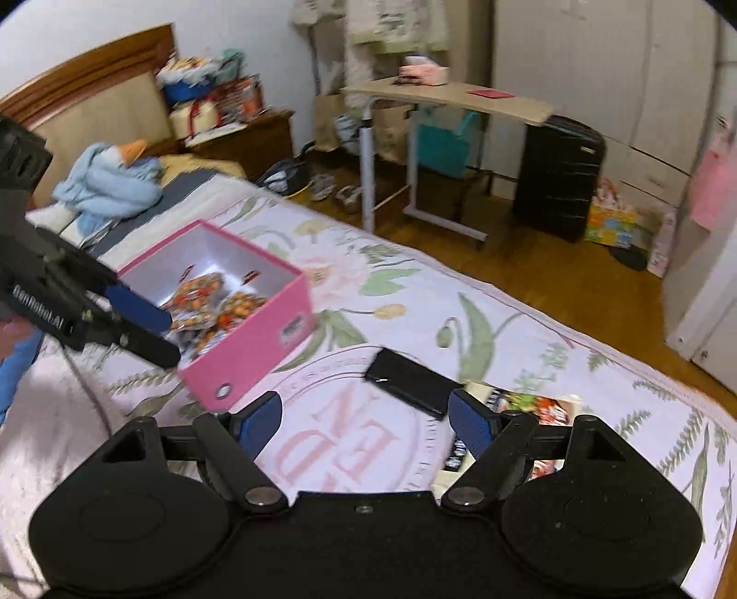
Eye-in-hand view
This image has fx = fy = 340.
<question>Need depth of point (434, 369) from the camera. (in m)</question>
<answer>0.448 metres</answer>
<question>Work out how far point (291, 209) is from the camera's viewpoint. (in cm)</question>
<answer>78.0 centimetres</answer>
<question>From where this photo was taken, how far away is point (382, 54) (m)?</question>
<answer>1.192 metres</answer>
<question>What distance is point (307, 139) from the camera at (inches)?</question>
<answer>71.1 inches</answer>
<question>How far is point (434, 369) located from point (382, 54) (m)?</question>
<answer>1.452 metres</answer>
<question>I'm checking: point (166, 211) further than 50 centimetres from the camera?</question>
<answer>yes</answer>
